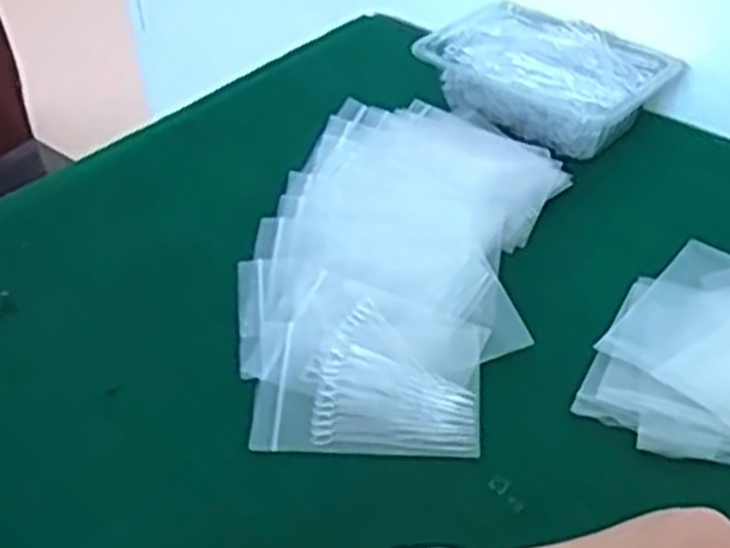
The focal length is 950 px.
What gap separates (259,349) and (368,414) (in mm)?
75

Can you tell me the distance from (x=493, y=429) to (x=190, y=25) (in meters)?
0.878

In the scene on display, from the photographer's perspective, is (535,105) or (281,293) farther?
(535,105)

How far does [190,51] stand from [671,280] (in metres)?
0.853

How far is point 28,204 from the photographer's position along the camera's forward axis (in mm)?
647

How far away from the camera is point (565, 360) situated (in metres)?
0.539

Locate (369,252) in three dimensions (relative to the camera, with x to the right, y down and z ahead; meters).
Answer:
(0.003, -0.013, 0.584)

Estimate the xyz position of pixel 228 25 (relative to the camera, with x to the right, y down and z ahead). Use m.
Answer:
(-0.172, -0.315, 1.241)

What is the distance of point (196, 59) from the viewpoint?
1.284 m

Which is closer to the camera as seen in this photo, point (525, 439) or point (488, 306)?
point (525, 439)

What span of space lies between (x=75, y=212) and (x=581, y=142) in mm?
355

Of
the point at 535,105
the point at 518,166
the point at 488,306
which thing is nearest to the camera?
the point at 488,306

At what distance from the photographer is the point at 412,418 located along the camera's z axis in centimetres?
50.9

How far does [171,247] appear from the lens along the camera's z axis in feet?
2.331

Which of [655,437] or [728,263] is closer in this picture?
[655,437]

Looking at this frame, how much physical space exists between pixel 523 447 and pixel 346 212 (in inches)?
7.69

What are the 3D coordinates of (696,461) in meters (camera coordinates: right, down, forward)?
(0.173, 0.098, 0.479)

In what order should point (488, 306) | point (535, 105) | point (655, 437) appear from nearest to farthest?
point (655, 437) → point (488, 306) → point (535, 105)

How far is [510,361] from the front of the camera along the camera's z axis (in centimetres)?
53.4

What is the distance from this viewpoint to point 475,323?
550 millimetres

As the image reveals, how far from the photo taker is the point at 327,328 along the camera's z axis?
54.8cm

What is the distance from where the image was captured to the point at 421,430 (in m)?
0.504

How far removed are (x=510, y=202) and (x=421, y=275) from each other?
0.274 feet
